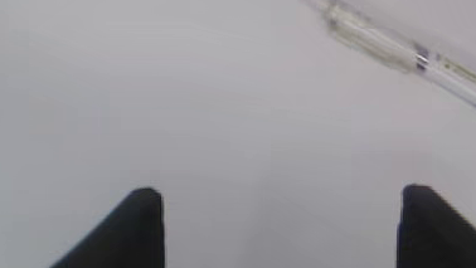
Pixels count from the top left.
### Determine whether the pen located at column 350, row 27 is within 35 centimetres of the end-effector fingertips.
yes

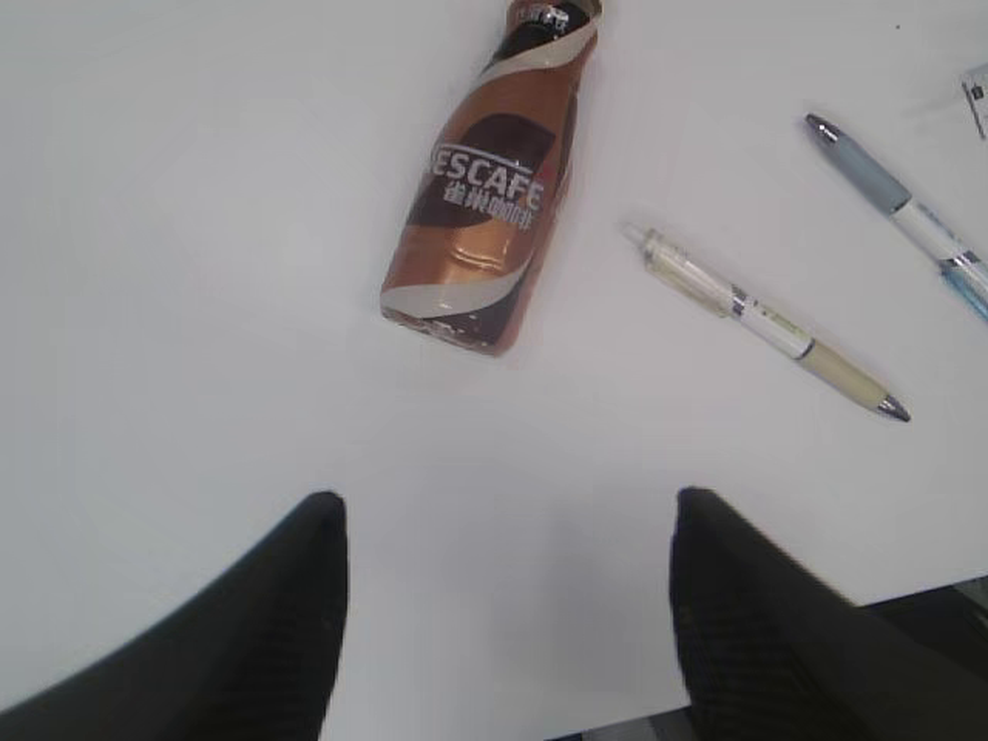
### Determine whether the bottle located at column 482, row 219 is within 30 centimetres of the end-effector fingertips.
yes

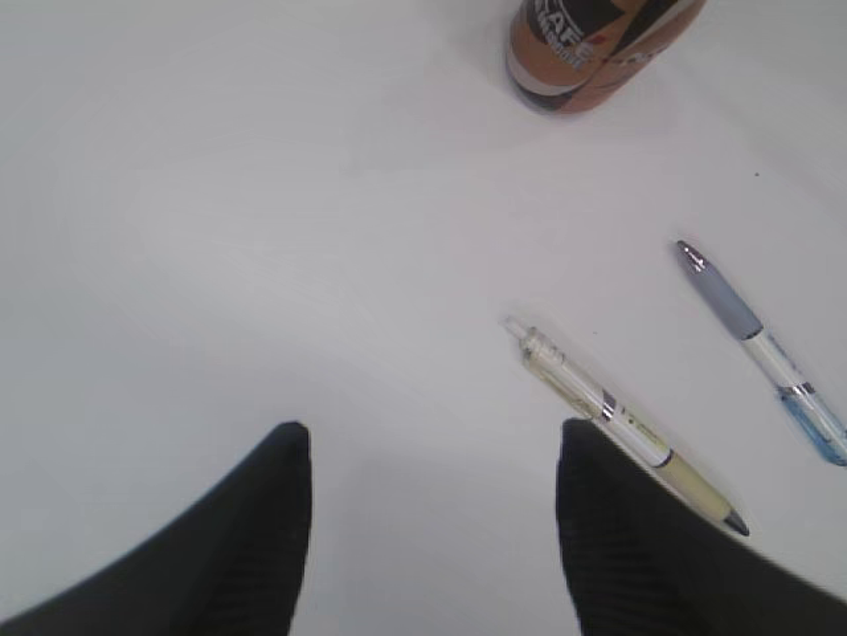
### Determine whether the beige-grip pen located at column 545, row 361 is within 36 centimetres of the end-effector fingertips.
yes

